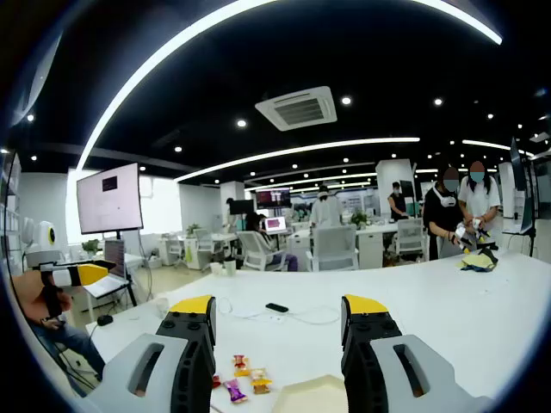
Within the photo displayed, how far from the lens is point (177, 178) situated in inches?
200.87

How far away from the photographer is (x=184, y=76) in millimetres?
1513

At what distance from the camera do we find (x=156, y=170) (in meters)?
4.37

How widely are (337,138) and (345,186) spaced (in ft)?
5.26

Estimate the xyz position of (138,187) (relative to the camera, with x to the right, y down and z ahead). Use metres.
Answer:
(-0.729, -0.137, 0.729)

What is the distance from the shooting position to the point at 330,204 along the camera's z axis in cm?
251.5

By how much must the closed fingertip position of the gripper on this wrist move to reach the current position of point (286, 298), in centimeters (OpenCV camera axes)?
(2.4, 36.6, 70.1)

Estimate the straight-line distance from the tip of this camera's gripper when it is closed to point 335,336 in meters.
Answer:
0.53

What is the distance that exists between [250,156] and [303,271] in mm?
3073

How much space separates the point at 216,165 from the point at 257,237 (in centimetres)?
326.6

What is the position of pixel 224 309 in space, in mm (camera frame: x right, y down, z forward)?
(-256, 447, 739)

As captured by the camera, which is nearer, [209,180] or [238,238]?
[238,238]

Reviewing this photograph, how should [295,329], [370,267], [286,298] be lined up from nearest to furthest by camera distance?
[295,329] < [286,298] < [370,267]

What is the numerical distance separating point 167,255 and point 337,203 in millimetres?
4228

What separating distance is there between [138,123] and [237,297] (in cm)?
329.2

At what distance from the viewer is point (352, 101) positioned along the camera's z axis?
2314 mm

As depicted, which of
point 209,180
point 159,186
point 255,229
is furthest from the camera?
point 209,180

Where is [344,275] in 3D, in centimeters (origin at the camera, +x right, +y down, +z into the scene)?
(40.9, 38.8, 103.8)

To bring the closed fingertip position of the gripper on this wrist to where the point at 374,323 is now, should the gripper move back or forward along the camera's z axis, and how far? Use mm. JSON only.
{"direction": "back", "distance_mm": 59}

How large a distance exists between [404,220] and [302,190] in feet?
9.86

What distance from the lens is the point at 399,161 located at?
4688mm

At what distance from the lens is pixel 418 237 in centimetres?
224.0

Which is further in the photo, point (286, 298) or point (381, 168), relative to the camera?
point (381, 168)

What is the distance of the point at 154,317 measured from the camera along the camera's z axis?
58.9 cm

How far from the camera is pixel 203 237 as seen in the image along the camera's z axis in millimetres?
3896

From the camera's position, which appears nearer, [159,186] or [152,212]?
[152,212]

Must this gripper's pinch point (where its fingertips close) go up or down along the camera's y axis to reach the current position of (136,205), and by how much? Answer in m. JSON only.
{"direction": "up", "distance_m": 0.099}
